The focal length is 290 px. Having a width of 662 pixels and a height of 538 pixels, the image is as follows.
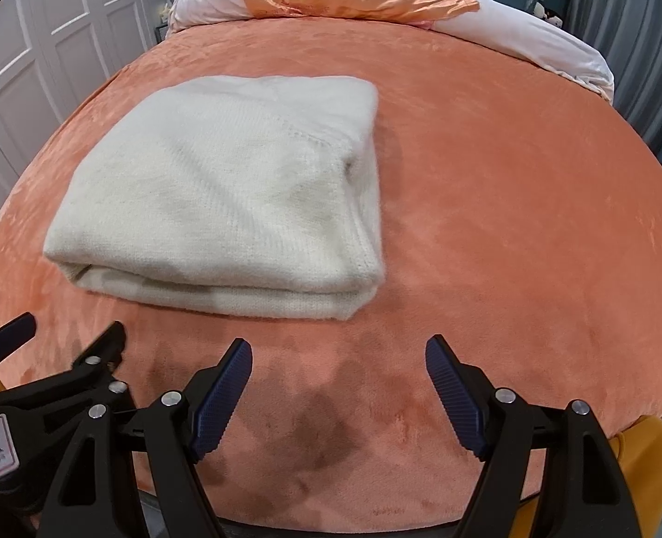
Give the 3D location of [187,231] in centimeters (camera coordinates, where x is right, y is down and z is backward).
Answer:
(-7.7, -2.0, -13.8)

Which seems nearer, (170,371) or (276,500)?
(276,500)

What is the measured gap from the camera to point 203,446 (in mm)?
63

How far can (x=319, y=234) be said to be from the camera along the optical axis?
0.500 ft

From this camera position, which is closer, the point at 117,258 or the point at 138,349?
the point at 117,258

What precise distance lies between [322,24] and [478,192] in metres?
0.70

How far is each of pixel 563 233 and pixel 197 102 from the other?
0.35 metres

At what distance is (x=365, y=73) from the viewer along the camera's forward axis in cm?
35.7

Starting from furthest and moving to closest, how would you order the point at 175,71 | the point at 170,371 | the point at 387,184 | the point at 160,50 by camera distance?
the point at 160,50 > the point at 175,71 > the point at 387,184 > the point at 170,371

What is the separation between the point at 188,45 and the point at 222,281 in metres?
0.79

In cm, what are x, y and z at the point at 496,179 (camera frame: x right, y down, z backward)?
(16.5, -8.8, -23.9)

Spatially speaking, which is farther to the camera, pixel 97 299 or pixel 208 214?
pixel 97 299

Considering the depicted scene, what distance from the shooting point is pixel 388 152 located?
253 mm

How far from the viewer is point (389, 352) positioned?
0.16 metres

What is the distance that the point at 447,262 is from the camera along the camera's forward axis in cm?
19.2

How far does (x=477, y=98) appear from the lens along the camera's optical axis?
0.34 m

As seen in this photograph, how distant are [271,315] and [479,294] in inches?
5.48

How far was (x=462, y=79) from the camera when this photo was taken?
37.6cm

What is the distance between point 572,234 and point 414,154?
0.601ft

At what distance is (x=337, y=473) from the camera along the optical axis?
0.422ft

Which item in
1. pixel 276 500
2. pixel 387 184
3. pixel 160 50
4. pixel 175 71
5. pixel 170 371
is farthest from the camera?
pixel 160 50

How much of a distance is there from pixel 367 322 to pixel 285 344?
5.1 cm

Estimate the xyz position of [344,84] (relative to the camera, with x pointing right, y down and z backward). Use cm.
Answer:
(1.2, -16.3, -21.5)
